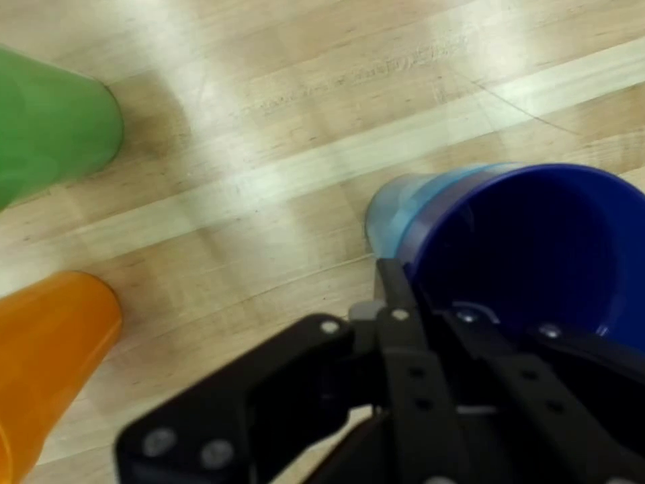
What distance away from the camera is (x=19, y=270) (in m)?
0.338

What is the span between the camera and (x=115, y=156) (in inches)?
12.60

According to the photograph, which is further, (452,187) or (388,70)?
(388,70)

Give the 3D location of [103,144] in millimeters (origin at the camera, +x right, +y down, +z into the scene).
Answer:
(-126, -57, 284)

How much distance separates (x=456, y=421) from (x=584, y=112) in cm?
29.7

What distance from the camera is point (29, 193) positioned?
0.218 m

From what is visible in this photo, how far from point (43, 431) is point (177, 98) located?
20.1 cm

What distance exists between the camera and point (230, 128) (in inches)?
12.46

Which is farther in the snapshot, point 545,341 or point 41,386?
point 41,386

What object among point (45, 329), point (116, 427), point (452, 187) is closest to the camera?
point (452, 187)

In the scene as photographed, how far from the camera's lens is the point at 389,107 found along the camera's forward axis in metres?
0.314

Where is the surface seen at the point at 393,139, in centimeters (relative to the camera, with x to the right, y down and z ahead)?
(4.6, -6.6, 31.9)

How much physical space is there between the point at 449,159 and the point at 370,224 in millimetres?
71

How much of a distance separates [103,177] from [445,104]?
22.6cm

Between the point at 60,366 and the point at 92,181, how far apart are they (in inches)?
5.09

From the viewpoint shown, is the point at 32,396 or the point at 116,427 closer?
the point at 32,396

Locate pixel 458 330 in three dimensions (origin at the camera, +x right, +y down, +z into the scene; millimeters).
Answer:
(33, 22, 121)

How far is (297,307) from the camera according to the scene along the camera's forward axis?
34.6cm

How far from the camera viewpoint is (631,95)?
0.314 metres

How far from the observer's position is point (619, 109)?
315 mm

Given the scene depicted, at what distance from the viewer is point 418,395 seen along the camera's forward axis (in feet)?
0.293

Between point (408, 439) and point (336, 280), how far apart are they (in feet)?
0.869

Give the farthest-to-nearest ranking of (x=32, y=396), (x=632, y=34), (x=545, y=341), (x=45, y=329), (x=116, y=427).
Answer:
(x=116, y=427) > (x=632, y=34) > (x=45, y=329) > (x=32, y=396) > (x=545, y=341)
